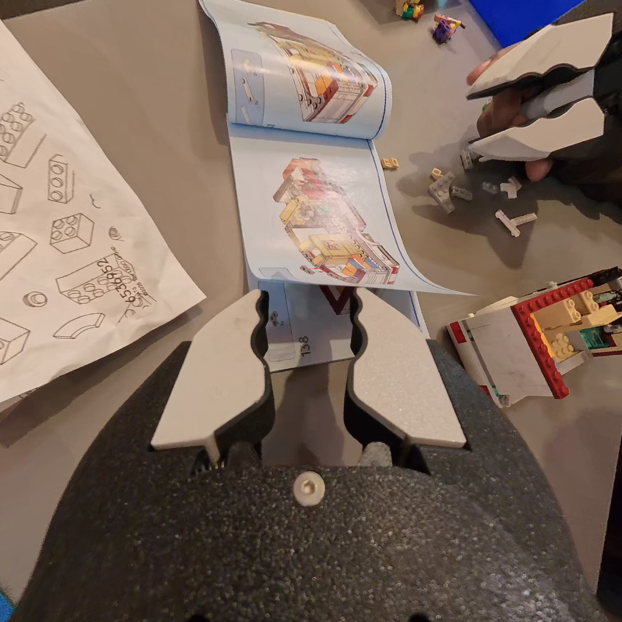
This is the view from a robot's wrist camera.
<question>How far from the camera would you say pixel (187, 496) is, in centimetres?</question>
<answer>Depth: 4.9 cm.</answer>
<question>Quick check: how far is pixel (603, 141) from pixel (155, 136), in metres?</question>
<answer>Straight line: 0.323 m.</answer>
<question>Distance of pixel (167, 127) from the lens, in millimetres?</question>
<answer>187 mm or so.</answer>
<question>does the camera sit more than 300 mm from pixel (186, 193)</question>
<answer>no</answer>
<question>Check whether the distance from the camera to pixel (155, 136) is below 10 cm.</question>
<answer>no</answer>
